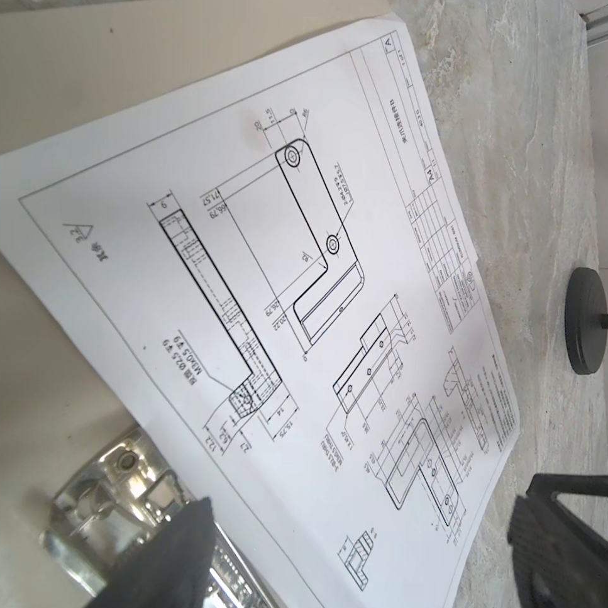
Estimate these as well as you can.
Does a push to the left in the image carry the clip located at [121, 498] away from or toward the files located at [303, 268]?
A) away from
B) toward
A

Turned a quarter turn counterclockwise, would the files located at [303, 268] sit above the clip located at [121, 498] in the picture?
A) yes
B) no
A

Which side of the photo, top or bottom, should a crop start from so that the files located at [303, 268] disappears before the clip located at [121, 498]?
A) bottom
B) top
B

